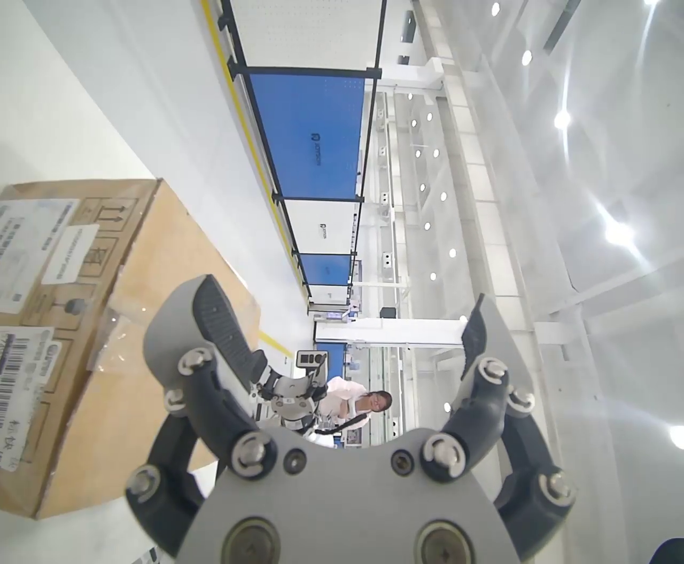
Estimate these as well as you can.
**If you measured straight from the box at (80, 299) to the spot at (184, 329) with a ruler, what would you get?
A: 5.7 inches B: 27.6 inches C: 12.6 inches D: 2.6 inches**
A

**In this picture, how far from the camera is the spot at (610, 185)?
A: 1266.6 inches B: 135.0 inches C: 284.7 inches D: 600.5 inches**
B

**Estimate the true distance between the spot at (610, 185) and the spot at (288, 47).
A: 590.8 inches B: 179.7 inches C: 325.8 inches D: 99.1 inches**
B

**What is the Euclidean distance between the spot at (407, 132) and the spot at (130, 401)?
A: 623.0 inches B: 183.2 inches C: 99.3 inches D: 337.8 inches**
D

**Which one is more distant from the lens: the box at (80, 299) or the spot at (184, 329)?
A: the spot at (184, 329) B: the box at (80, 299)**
B

